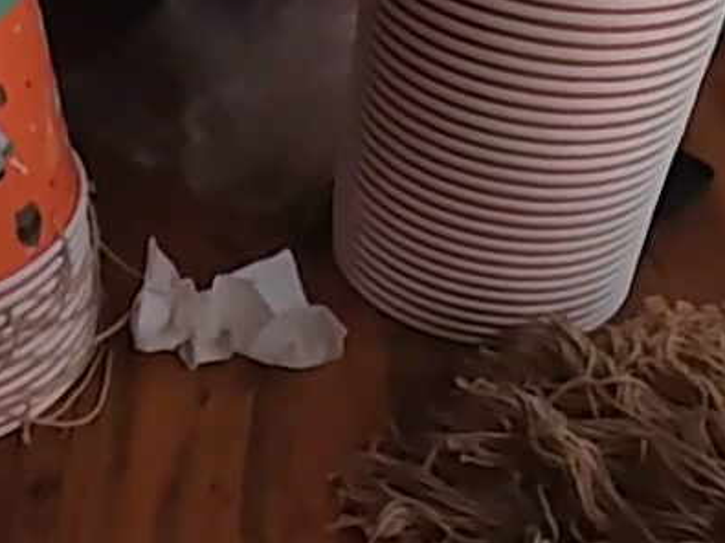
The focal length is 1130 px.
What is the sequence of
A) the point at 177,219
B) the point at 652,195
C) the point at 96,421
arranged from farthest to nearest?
the point at 177,219 > the point at 652,195 > the point at 96,421

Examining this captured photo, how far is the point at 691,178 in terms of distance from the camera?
2.224ft

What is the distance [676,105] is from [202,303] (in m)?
0.24

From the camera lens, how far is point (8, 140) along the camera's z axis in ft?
1.39

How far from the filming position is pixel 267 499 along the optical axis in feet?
1.60

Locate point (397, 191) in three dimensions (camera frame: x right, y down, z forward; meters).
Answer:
(0.017, -0.040, 0.564)

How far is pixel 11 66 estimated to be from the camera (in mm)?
420

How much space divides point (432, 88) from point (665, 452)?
0.19 meters

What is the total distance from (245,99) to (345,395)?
0.18 meters

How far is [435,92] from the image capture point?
525 millimetres

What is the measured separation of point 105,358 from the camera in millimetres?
540

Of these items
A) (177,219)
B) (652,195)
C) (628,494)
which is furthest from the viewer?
(177,219)

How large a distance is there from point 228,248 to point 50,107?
200mm

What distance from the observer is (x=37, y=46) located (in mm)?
432

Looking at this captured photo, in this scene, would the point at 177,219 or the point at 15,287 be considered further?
the point at 177,219

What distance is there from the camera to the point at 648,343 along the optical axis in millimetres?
511

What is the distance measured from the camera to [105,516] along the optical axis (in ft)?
1.55

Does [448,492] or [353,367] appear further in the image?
[353,367]

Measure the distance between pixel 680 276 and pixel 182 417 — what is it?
0.958 feet

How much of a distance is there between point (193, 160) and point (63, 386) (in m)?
0.17

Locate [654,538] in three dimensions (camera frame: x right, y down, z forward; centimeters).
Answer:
(10.9, 10.1, 44.0)

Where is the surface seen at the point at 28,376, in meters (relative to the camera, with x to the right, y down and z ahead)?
(-0.150, 0.048, 0.494)

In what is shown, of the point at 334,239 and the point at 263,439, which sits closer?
the point at 263,439
